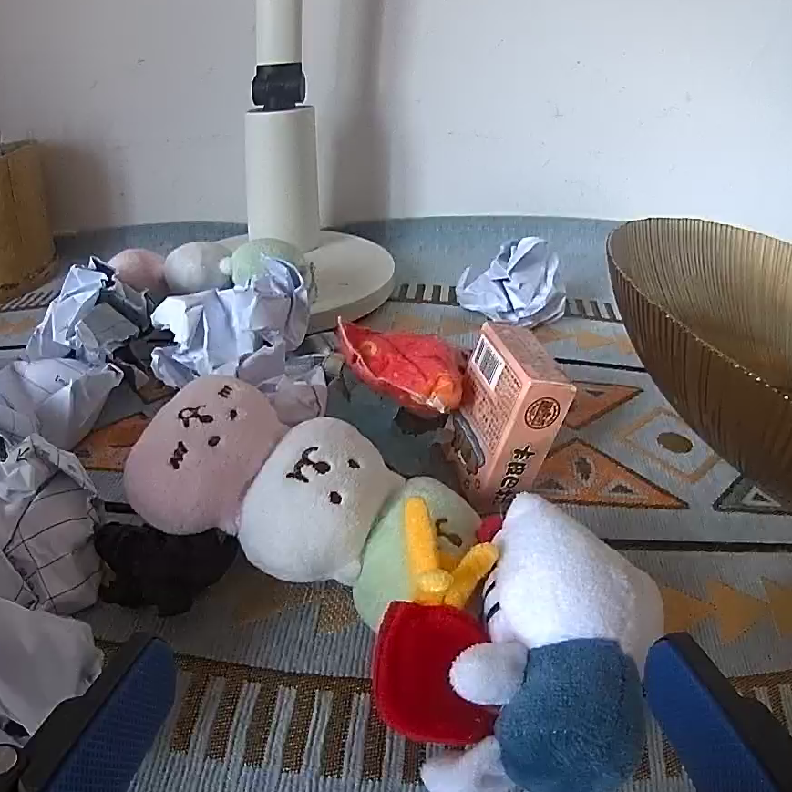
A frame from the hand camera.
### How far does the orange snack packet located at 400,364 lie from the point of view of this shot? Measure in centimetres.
~19.5 centimetres

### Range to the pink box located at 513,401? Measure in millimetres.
~174 millimetres

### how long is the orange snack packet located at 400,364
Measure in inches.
~1.8 inches

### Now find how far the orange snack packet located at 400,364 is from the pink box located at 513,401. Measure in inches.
~1.8 inches

